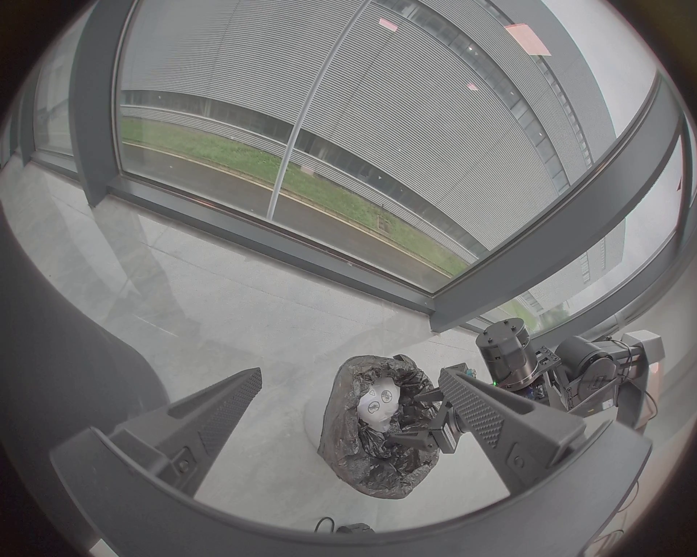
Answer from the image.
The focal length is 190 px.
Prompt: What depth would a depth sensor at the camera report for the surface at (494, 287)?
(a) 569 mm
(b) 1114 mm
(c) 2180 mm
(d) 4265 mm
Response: a

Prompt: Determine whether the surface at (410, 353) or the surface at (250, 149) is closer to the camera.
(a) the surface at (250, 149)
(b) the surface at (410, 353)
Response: a

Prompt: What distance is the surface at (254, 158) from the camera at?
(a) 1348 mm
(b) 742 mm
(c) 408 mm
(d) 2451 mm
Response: c

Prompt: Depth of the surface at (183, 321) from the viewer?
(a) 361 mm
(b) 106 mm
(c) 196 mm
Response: a

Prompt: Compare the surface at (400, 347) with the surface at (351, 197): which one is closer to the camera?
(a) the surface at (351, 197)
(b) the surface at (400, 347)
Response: a

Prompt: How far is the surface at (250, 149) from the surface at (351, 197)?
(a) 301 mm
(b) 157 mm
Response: a

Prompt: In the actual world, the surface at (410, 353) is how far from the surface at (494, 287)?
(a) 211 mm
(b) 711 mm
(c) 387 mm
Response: c

